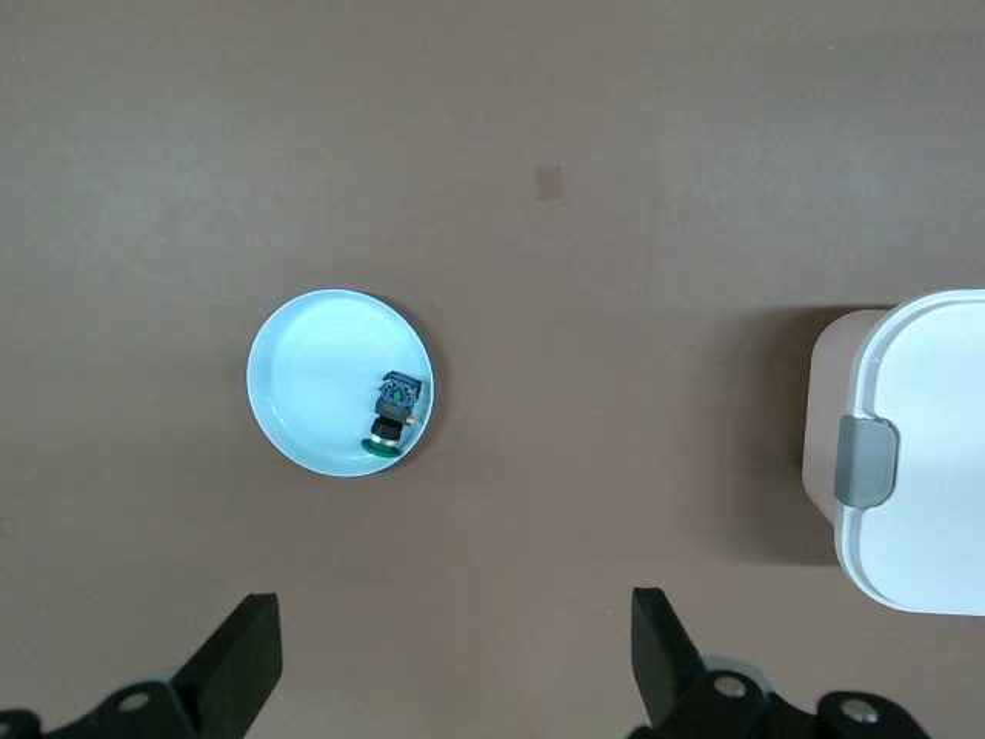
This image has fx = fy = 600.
Seen from the camera, to align the gripper with the dark green-capped switch, should I move the dark green-capped switch left or right?
Right
If the gripper needs to retreat from the dark green-capped switch, does it go left or right from the camera's viewpoint?
Right
